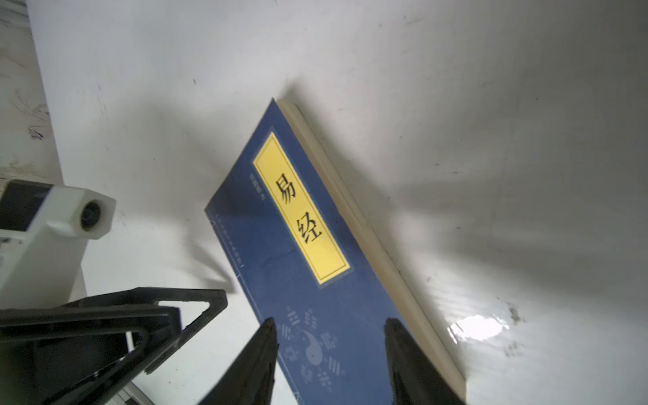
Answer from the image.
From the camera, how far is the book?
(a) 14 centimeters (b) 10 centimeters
a

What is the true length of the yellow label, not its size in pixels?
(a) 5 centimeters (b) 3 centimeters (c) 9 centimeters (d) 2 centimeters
c

